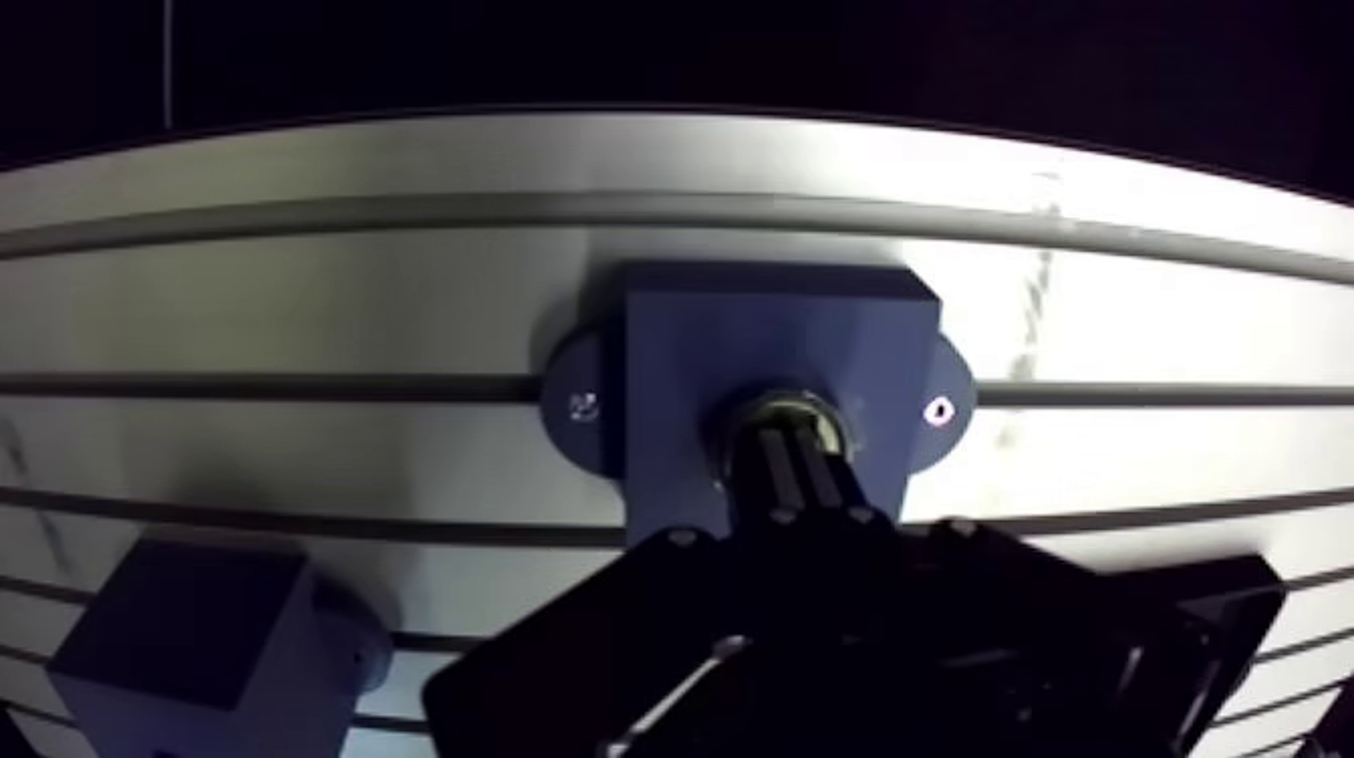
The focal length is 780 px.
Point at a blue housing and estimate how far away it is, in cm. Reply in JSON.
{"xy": [686, 363], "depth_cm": 17.9}
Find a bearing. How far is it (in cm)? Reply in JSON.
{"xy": [790, 400], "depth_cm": 17.7}
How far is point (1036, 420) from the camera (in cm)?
21.5
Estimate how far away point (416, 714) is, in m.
0.27
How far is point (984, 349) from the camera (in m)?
0.20
